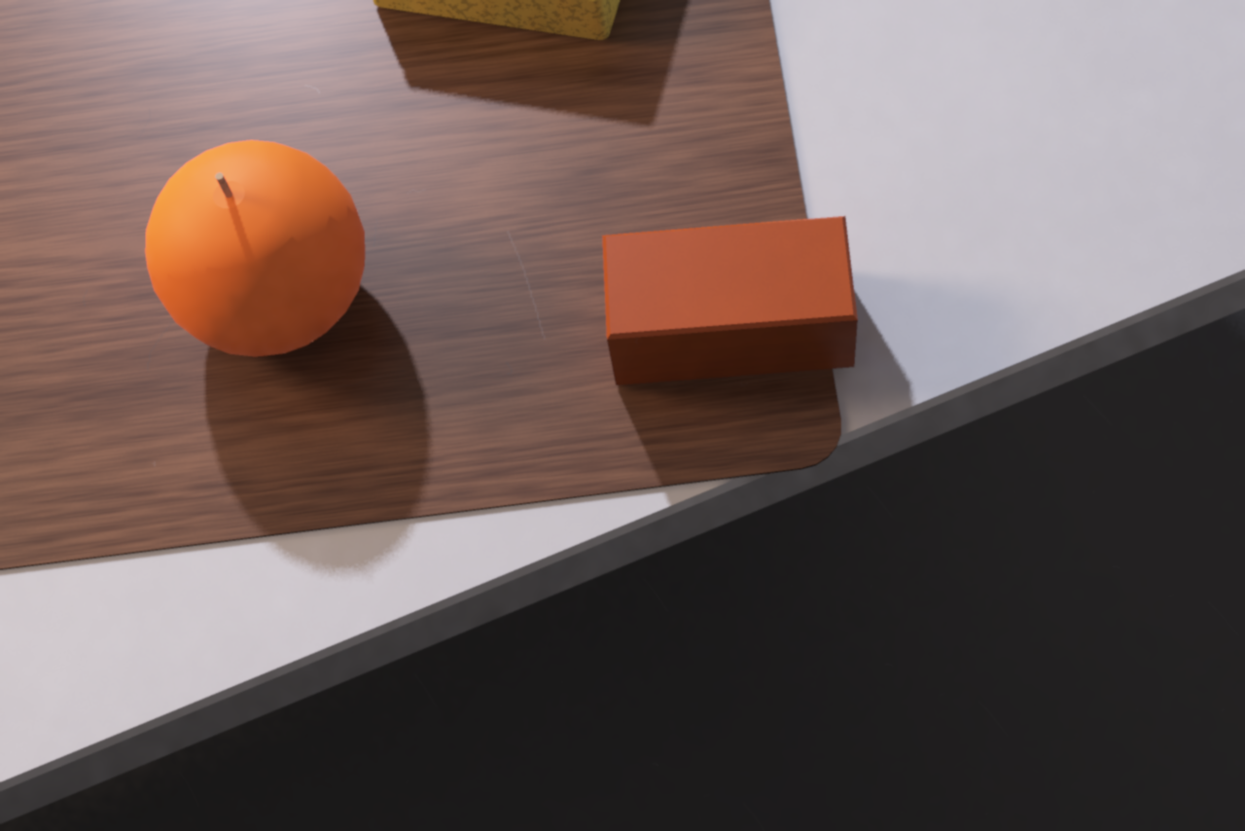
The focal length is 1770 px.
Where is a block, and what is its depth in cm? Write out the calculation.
Position in the image: (729, 301)
Edges: (606, 310), (854, 291)
Span in pixels = √((854 - 606)² + (310 - 291)²) = 249 px
Physical span ≈ 7.5 cm
Distance = focal length × physical span / span in pixels = 1770 × 7.5 / 249 = 53.3 cm
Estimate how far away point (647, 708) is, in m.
1.341
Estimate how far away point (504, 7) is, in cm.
62.4
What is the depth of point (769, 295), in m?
0.541
